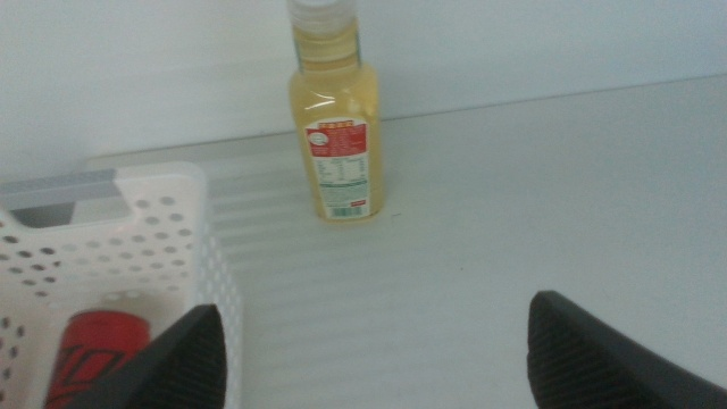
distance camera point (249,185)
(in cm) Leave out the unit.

48.4

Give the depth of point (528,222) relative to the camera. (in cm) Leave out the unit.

42.8

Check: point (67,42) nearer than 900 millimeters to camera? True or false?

true

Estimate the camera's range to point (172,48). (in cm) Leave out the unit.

43.0

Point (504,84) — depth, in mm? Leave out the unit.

501

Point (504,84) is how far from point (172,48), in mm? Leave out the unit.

305

